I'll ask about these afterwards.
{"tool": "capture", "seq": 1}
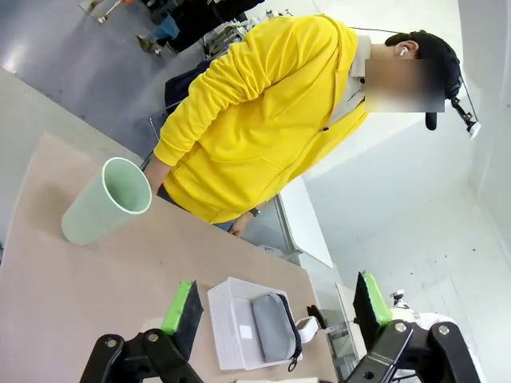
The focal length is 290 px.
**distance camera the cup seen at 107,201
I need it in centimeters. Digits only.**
33.7

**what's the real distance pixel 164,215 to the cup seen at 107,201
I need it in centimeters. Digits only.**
32.5

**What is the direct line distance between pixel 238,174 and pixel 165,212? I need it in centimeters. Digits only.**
21.5

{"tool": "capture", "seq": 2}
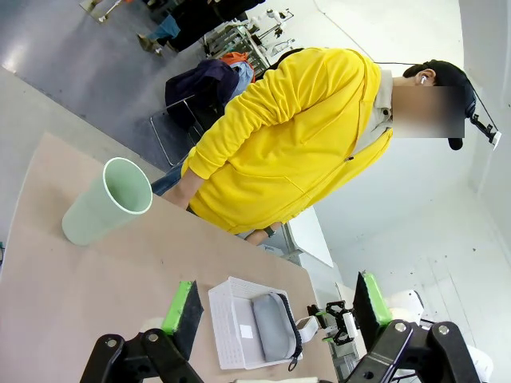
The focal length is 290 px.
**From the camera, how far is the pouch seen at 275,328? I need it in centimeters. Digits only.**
72.8

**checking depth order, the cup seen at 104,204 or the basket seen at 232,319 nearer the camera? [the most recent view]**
cup

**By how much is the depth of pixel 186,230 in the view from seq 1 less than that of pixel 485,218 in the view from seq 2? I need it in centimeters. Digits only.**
216.8

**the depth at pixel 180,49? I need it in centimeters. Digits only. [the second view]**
344.0

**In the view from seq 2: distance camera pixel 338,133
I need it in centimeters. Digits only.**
71.5

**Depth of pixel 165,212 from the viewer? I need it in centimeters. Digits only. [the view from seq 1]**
66.7

